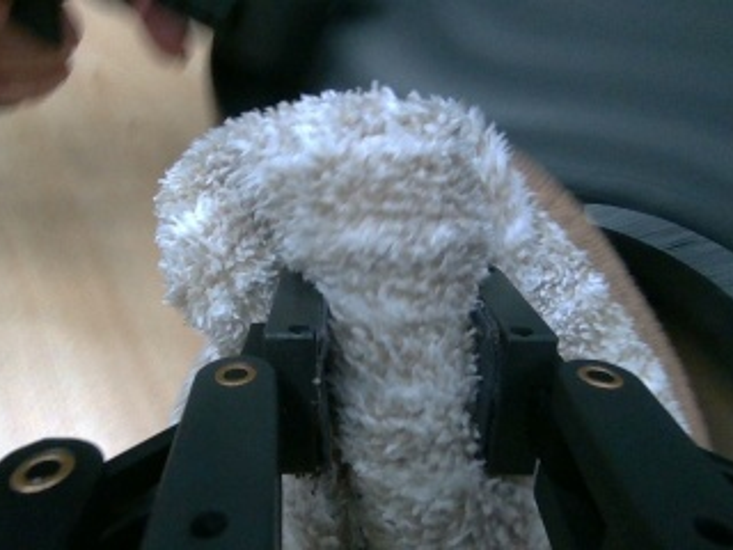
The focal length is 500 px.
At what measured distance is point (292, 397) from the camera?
7.6 cm

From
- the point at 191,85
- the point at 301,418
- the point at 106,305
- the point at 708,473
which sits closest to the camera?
the point at 708,473

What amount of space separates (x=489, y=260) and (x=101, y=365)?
0.543 ft

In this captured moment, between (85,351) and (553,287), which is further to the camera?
(85,351)

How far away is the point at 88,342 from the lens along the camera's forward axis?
0.647 feet

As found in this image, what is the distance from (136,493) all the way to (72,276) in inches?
7.22

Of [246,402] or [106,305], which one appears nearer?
[246,402]

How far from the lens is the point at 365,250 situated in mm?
89

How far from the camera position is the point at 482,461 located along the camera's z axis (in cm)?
8.5

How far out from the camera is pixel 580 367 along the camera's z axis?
7.3 cm

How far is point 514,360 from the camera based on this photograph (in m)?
0.08

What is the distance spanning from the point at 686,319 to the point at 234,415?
0.771 ft

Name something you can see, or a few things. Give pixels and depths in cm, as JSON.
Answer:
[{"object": "fluffy cloth", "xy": [392, 230], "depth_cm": 8.9}]

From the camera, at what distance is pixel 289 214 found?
0.09m

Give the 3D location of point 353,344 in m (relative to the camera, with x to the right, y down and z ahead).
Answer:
(-0.002, 0.012, 0.087)

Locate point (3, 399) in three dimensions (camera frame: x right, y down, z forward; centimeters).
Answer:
(-13.8, 4.8, 18.0)

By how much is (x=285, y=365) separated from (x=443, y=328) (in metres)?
0.03

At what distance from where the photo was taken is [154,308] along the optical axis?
20.9 centimetres
